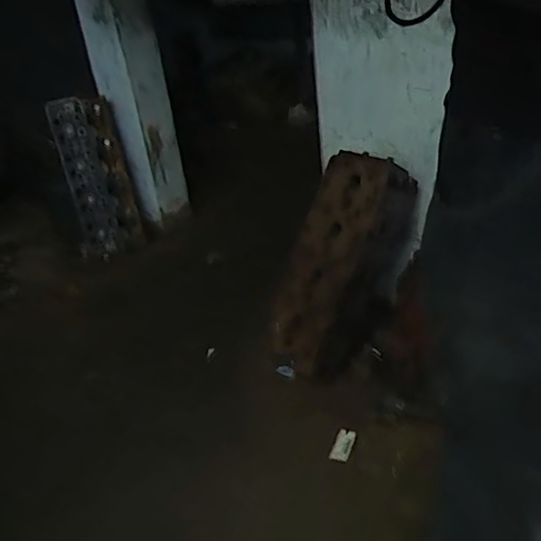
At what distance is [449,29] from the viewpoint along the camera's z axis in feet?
3.755

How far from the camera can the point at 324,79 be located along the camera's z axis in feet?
4.668

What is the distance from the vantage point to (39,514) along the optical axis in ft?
3.287

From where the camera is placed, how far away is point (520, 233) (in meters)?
0.376

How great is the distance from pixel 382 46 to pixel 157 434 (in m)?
0.950

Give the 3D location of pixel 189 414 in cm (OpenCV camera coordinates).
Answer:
(-16.3, 28.7, 113.8)

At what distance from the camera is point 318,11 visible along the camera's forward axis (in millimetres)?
1358

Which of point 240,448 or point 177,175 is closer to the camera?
point 240,448

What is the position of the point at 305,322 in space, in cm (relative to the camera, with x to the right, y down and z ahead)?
(7.9, 11.7, 129.0)

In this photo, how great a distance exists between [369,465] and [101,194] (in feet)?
4.891

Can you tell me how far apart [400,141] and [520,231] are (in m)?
0.971

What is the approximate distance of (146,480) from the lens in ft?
3.540

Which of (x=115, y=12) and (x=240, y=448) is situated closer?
(x=240, y=448)

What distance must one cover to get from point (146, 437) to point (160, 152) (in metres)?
1.551

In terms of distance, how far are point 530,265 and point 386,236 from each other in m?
0.941

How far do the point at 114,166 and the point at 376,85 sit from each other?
54.27 inches

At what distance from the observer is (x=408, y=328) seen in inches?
45.18

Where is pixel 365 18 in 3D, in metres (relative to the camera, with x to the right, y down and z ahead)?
(0.213, -0.563, 1.272)

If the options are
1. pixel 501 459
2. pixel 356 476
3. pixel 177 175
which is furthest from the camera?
pixel 177 175

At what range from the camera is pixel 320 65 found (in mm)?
1409

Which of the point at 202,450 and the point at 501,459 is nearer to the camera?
the point at 501,459

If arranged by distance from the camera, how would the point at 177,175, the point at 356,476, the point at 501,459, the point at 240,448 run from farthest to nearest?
the point at 177,175 → the point at 240,448 → the point at 356,476 → the point at 501,459

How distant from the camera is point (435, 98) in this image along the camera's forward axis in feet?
3.969
